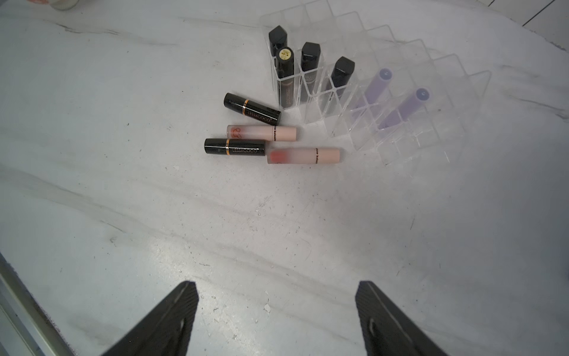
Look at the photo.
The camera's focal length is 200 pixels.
Is the organizer at 406,105 higher or lower than the gripper's aim point in the wrist camera, and by what distance? (Unit: mm) -> 57 up
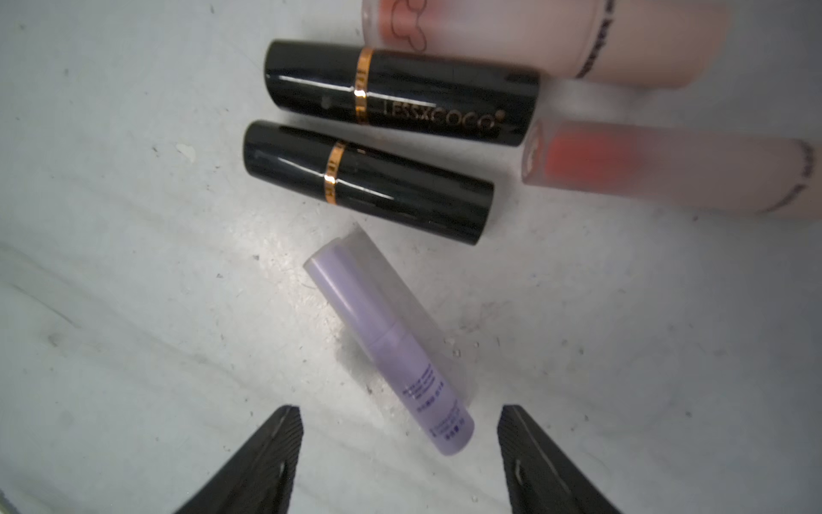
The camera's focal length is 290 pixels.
Is the black lipstick at 366,86 higher or lower than the gripper's aim point in the wrist camera, and by what distance? (Unit: mm) -> 92 up
